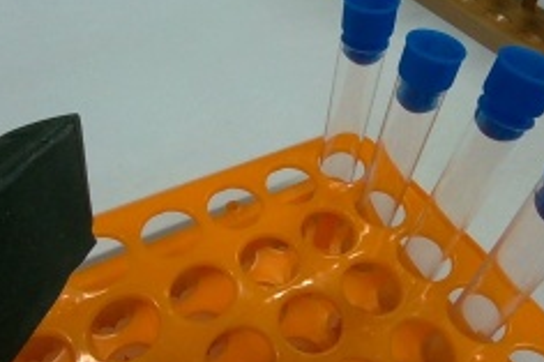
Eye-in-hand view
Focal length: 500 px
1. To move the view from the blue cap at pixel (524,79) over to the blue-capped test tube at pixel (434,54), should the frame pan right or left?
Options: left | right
left
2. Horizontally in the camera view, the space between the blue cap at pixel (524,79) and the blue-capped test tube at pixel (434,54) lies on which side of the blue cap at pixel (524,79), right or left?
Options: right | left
left
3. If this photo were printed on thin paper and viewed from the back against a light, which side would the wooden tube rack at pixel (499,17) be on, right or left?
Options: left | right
left
